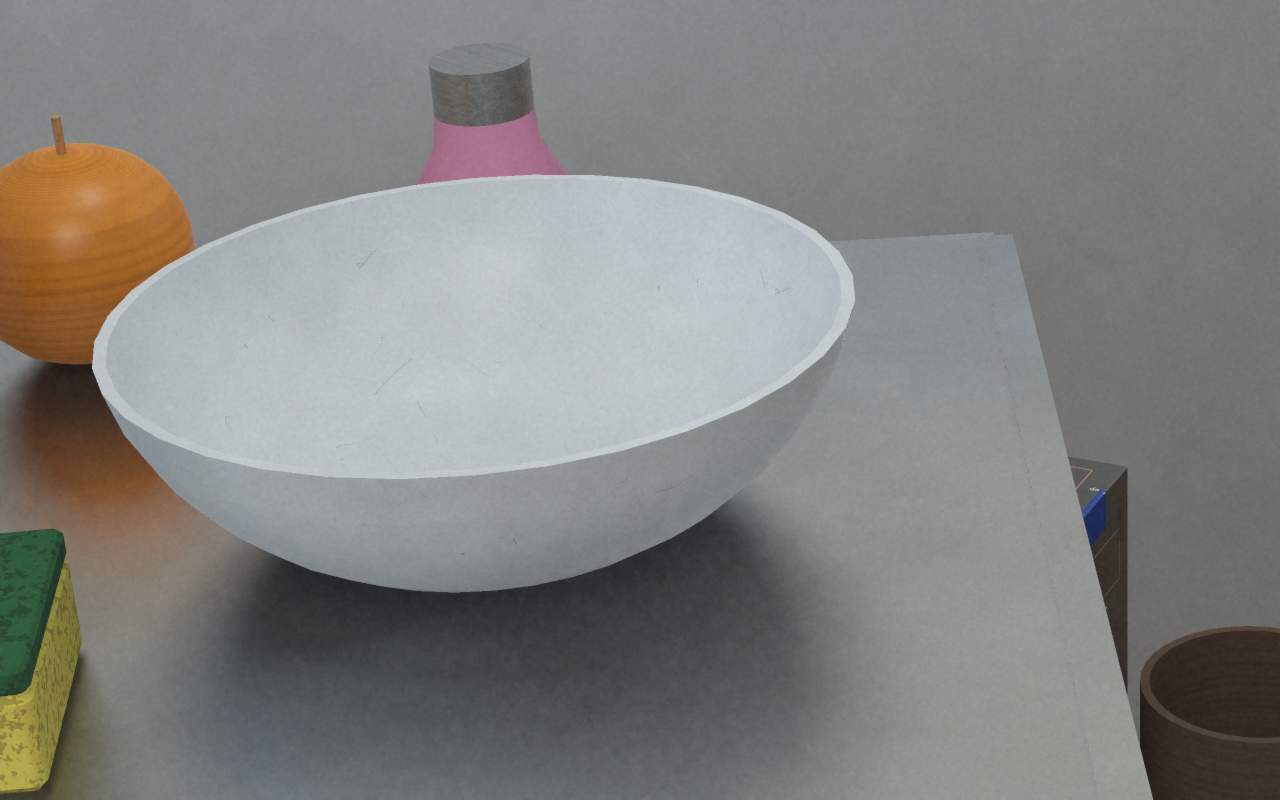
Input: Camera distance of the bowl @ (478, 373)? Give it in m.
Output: Around 0.702 m
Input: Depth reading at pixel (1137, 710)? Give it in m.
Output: Around 1.355 m
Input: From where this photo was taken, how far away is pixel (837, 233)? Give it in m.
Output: Around 1.278 m
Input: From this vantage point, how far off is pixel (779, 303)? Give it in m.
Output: Around 0.669 m
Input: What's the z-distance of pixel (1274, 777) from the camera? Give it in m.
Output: Around 0.867 m
